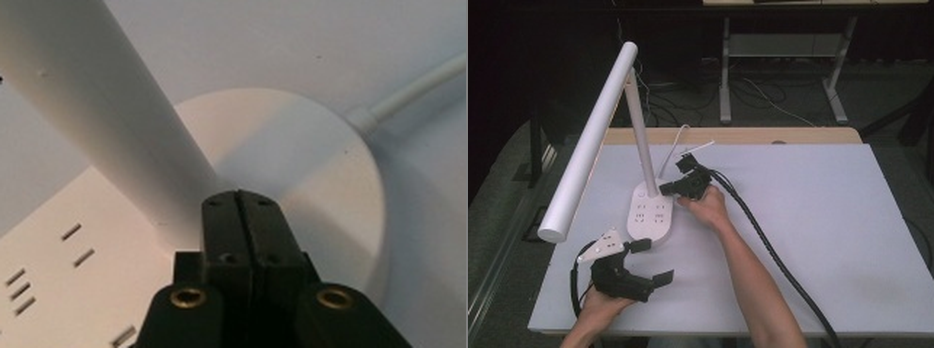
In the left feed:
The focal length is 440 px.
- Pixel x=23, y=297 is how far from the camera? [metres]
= 0.134
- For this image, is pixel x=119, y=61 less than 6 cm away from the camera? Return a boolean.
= False
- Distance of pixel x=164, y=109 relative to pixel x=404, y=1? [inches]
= 5.9
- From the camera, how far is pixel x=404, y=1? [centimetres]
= 19.8
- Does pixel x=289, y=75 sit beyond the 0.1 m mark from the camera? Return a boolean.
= True
